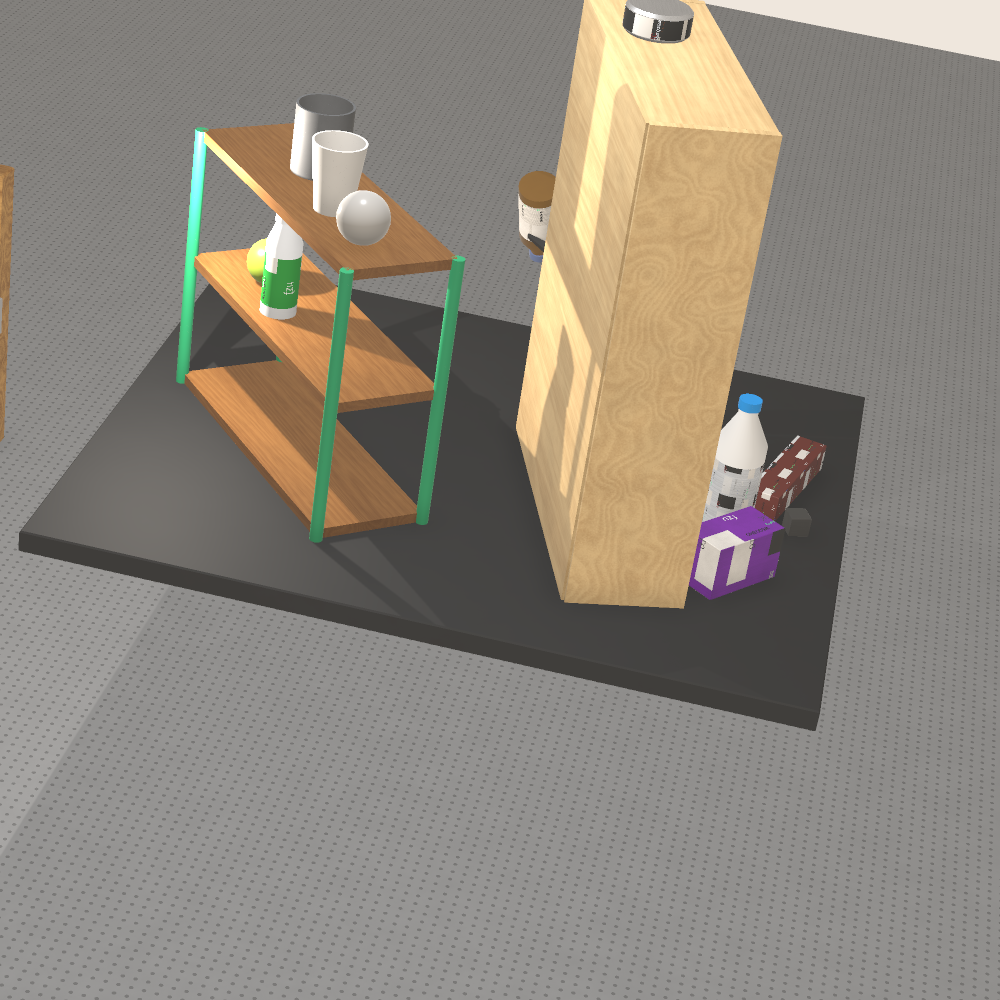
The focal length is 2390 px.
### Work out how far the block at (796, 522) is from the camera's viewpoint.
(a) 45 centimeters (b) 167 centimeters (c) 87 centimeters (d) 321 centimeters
d

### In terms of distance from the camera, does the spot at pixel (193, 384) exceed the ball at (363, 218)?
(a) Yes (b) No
a

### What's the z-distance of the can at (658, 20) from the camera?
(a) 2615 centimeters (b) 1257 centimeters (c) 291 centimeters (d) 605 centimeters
c

